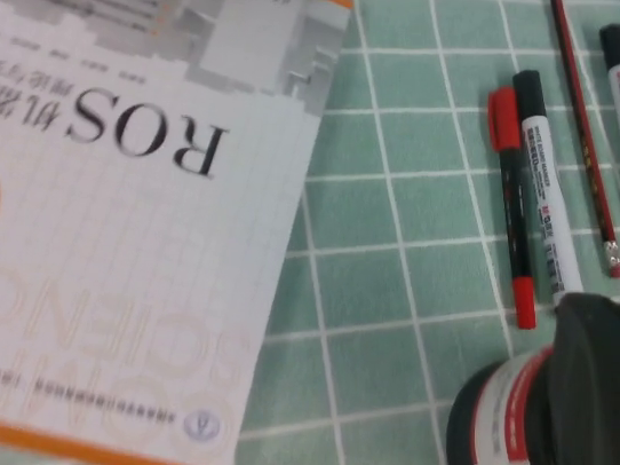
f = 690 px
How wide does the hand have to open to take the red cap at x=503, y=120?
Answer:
17 mm.
